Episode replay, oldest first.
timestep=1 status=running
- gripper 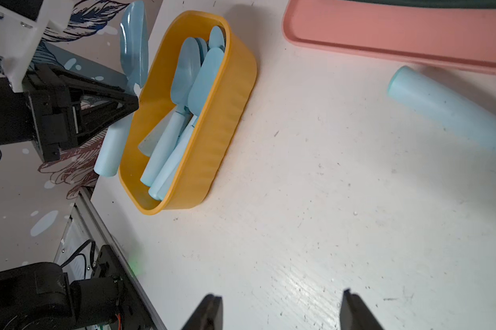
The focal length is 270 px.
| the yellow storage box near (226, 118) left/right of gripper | Left. |
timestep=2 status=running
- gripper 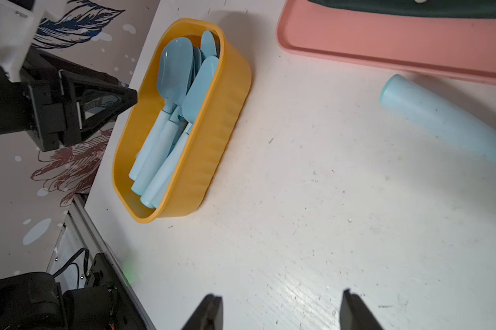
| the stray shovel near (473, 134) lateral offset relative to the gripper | Right 13.4cm. |
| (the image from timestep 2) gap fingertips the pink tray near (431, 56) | 22.5cm. |
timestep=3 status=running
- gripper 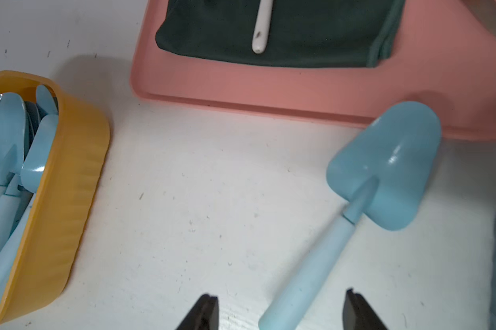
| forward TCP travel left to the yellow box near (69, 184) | 16.9cm. |
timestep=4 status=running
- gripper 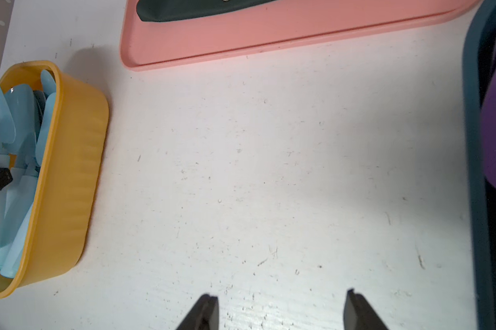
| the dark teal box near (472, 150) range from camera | 12.0cm. |
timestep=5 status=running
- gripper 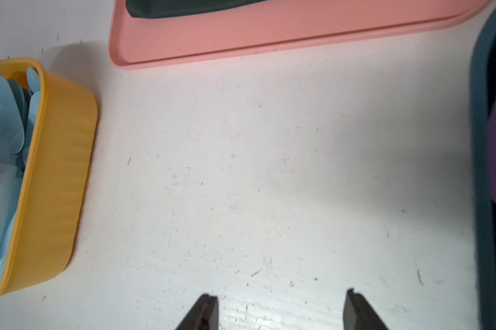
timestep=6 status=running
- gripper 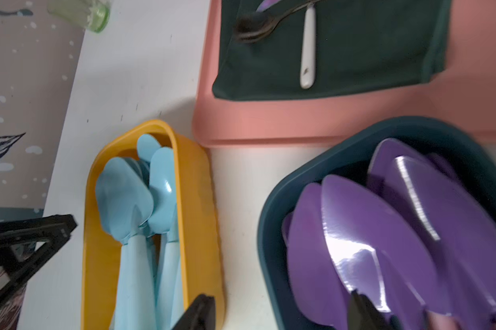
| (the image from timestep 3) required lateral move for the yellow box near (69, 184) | Left. |
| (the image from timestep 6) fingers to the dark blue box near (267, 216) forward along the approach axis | 10.9cm. |
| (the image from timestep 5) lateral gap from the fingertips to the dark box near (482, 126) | Right 8.7cm. |
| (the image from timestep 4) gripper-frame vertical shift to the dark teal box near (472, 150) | Up 3.6cm. |
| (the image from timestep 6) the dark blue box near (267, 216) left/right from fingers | Left 1.0cm. |
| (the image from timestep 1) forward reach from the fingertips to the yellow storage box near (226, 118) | 24.8cm. |
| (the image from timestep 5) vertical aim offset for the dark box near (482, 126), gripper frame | Up 4.7cm. |
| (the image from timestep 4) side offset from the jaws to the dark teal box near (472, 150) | Right 8.7cm. |
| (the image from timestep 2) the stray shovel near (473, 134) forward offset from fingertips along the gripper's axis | 11.0cm. |
